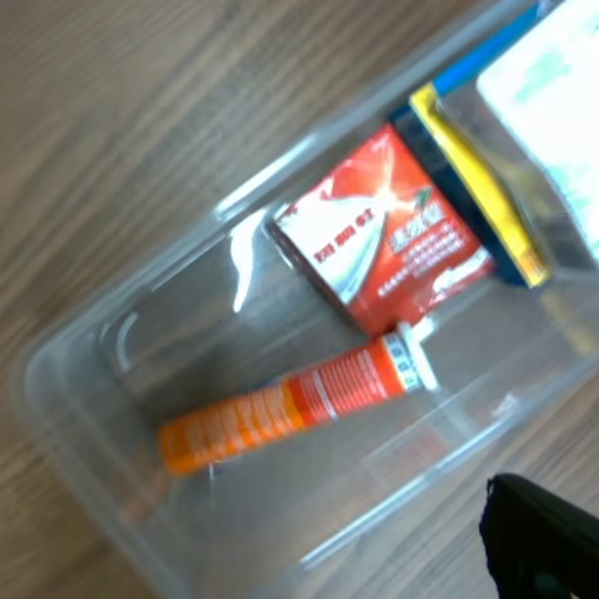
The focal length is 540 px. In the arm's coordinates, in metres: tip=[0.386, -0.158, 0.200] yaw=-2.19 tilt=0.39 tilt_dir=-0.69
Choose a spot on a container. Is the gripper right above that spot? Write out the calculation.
Container: pixel (215, 318)
Going straight down, the gripper lands at: (210, 337)
Gap right in the picture ≈ 0.002 m
Gap up in the picture ≈ 0.010 m
Picture right, in the arm's axes = (cos(yaw), sin(yaw)) = (cos(-2.19), sin(-2.19)) = (-0.580, -0.814)
Picture up, in the arm's axes = (-sin(yaw), cos(yaw)) = (0.814, -0.580)
Move = gap right * picture right + gap up * picture up = 0.002 * (-0.580, -0.814) + 0.010 * (0.814, -0.580) = (0.007, -0.007) m
New position = tip + move = (0.386, -0.158) + (0.007, -0.007) = (0.393, -0.165) m
Distance to move = sqrt(0.007^2 + (-0.007)^2) = 0.010 m
Lined up (within 0.02 m)? 0.010 < 0.02, so yes
